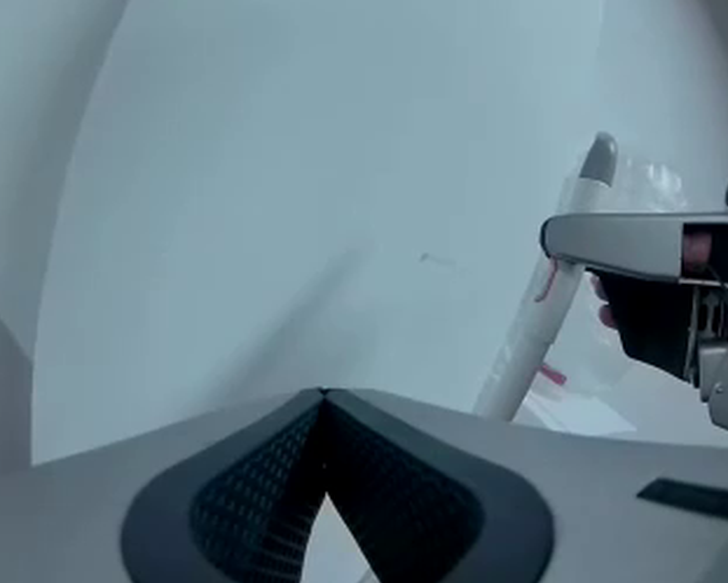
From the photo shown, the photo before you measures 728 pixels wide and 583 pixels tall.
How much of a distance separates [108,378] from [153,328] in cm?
8.2

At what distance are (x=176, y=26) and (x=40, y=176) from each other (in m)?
0.392

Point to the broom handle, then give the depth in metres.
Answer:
(544, 307), 0.213 metres

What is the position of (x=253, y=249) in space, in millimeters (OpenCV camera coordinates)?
(-104, -38, 322)

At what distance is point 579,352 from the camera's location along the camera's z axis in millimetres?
607

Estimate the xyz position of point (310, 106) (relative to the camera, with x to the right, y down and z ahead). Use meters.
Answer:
(-0.048, -0.167, 0.288)

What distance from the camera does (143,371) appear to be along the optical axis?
33.2 cm

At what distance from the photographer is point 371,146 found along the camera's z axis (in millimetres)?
320

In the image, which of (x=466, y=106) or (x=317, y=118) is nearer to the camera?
(x=317, y=118)

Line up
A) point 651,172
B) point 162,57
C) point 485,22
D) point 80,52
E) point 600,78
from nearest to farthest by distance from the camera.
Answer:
point 162,57 → point 485,22 → point 80,52 → point 651,172 → point 600,78

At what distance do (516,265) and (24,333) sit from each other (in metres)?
0.791

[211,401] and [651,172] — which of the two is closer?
[211,401]

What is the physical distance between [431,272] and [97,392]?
38.8 centimetres

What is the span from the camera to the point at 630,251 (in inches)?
6.27

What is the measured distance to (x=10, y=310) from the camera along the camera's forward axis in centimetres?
45.8

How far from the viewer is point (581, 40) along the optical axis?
1.169 ft

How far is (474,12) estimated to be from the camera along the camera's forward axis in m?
0.300

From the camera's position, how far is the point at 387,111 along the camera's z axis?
1.024 feet
